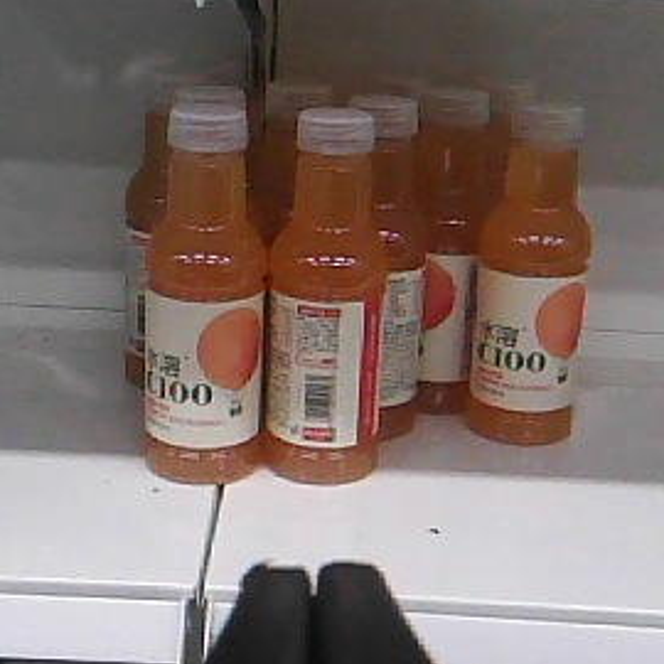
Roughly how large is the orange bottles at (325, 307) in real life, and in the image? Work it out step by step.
Real size ≈ 19.9 cm
Edge pixels: (319, 485), (333, 107)
Apparent size = √((333 − 319)² + (485 − 107)²) = 378 px
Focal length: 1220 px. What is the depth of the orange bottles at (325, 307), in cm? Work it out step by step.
Depth = focal length × real size ÷ apparent size = 1220 × 19.9 ÷ 378 = 64.2 cm
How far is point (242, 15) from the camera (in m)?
0.792
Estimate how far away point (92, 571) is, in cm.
56.6
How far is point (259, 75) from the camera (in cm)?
80.5
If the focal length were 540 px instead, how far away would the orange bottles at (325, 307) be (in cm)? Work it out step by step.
Depth = focal length × real size ÷ apparent size = 540 × 19.9 ÷ 378 = 28.4 cm
